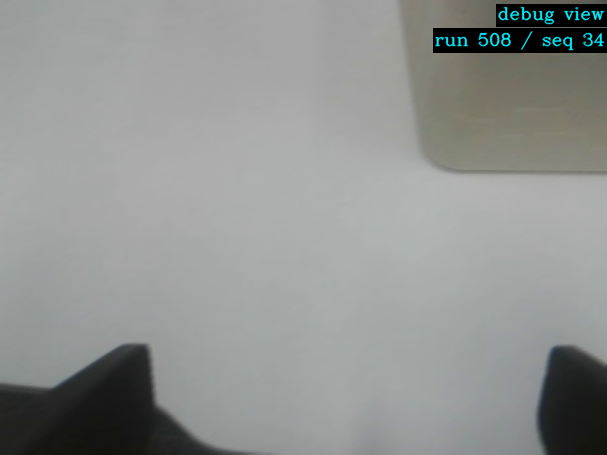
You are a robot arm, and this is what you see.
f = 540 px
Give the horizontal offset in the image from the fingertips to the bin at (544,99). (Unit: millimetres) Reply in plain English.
Compared with the fingertips, the bin at (544,99) sits off to the side by 130 millimeters to the right.
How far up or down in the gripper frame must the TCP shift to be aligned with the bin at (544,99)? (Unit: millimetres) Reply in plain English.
From the hand camera's perspective, the bin at (544,99) is offset from the gripper centerline by 33 millimeters up.
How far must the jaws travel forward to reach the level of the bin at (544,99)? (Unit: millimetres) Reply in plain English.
Ignoring sideways offset, the bin at (544,99) is ahead of the fingertips along the gripper's pointing direction by 254 millimeters.
